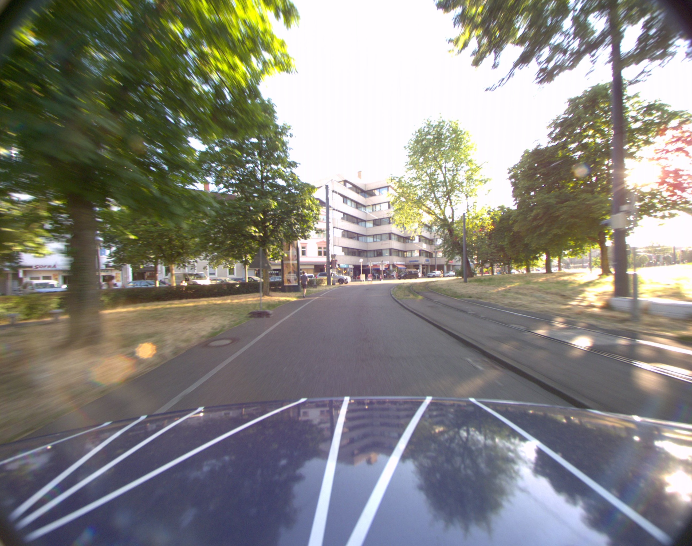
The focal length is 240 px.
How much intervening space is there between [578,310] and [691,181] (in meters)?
16.5

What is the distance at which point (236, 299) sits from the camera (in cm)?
1397

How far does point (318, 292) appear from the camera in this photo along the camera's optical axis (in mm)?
20221

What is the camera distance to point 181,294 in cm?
1396

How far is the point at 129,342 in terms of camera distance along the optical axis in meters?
5.38

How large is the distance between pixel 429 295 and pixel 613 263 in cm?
876

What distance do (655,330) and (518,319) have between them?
107 inches

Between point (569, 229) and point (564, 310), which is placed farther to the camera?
point (569, 229)

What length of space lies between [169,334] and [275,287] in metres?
13.3

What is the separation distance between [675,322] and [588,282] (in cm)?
1084

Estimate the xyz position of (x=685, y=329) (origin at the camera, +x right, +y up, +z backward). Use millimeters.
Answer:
(7976, -1261, -5736)

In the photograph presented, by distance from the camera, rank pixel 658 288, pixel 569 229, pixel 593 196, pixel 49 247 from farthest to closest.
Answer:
pixel 569 229 > pixel 593 196 > pixel 658 288 > pixel 49 247

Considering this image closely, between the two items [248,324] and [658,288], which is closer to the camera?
[248,324]

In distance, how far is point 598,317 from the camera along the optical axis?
274 inches

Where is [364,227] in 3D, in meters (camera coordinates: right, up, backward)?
(4.45, 12.34, -62.67)

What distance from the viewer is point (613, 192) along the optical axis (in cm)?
825

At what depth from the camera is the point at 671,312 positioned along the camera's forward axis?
6153mm

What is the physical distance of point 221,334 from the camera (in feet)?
22.4

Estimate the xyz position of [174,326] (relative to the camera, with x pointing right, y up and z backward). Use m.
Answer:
(-5.24, -1.55, -7.35)

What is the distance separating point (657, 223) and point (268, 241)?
26789 millimetres

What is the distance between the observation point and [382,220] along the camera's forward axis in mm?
66108

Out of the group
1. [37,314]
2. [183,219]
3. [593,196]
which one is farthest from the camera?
[593,196]
